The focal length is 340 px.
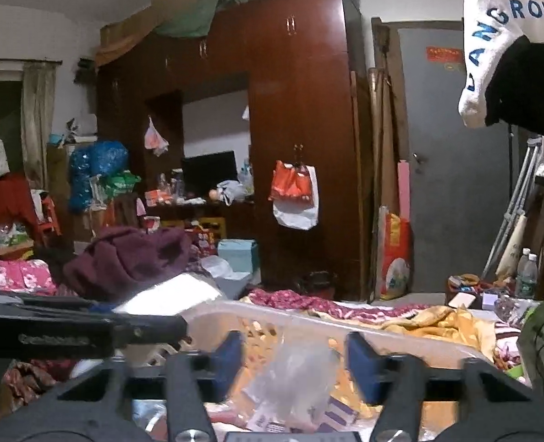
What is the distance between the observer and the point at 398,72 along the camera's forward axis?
2.332 meters

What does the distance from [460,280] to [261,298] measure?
2.986 ft

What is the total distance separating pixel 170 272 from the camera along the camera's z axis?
97.3 cm

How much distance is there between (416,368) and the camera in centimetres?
8.2

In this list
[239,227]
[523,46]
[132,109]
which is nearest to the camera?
[523,46]

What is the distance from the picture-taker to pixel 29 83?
287.3 cm

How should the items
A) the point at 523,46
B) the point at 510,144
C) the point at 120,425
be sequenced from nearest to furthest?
the point at 120,425
the point at 523,46
the point at 510,144

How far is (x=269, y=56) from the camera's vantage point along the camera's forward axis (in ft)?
7.726

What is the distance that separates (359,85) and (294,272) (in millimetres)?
1463

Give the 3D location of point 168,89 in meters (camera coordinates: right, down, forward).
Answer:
(-0.936, -1.199, 2.837)

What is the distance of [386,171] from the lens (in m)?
2.427

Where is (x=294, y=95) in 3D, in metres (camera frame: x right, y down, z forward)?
(0.148, -0.896, 2.327)

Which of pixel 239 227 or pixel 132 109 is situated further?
pixel 132 109

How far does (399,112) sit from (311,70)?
73.8 centimetres

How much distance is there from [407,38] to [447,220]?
142.1cm

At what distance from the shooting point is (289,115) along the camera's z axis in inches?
93.18

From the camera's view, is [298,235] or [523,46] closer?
[523,46]

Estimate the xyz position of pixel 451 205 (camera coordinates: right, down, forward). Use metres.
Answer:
(1.294, -0.136, 2.246)

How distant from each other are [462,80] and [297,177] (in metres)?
1.428

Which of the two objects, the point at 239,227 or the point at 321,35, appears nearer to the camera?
the point at 321,35

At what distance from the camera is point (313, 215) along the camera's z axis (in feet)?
7.639

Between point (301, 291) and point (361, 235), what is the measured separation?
1.948 feet

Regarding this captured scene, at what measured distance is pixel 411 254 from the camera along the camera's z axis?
7.851ft
